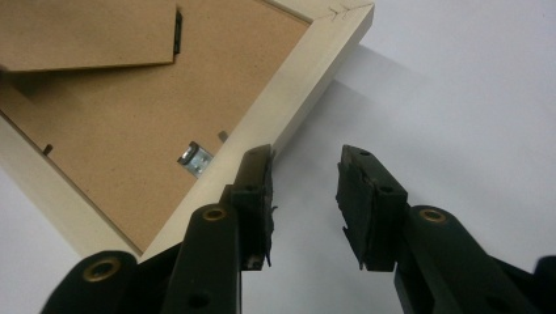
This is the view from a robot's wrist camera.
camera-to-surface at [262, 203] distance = 7.6 cm
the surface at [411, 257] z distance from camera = 6.8 cm
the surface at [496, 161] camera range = 17.0 cm
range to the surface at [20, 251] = 17.6 cm
